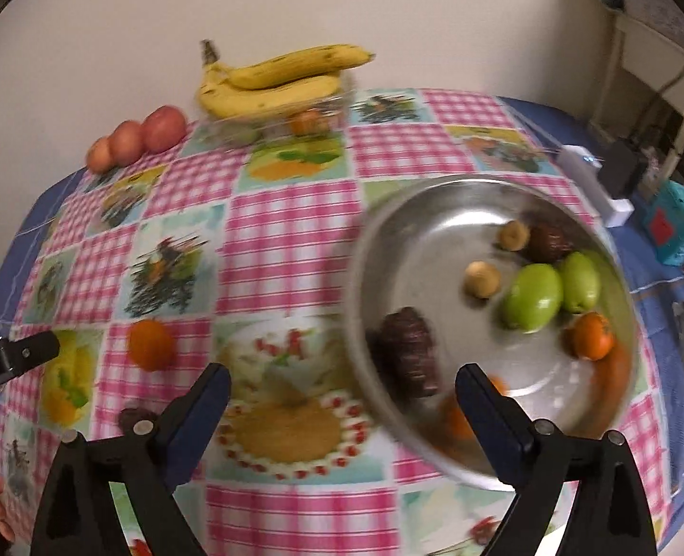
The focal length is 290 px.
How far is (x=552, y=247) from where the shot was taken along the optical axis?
191 millimetres

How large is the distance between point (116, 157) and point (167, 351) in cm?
39.5

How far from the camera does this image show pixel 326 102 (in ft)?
0.919

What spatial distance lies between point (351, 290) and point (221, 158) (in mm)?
266

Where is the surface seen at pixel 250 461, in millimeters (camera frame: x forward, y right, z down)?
(153, -58, 117)

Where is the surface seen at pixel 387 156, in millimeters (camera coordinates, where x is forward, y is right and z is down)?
(282, 47, -127)

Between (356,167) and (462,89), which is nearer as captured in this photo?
(356,167)

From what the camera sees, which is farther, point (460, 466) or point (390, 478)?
point (390, 478)

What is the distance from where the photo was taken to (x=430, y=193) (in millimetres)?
219

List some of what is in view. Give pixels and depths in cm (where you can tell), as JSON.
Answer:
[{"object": "dark brown fruit", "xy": [409, 354], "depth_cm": 15.9}, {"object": "loose orange", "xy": [151, 344], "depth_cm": 16.8}, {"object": "steel bowl", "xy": [390, 225], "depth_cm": 20.7}, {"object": "white power strip", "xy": [595, 182]}, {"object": "teal box", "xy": [676, 230]}]

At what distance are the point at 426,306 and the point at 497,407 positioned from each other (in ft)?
0.419

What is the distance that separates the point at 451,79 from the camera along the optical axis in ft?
1.243

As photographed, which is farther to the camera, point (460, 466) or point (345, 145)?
point (345, 145)

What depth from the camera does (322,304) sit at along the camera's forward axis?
20.9 cm

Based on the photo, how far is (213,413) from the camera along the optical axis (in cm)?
8.5

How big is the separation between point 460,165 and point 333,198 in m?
0.137

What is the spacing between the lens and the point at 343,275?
0.221m

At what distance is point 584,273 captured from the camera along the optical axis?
6.46 inches
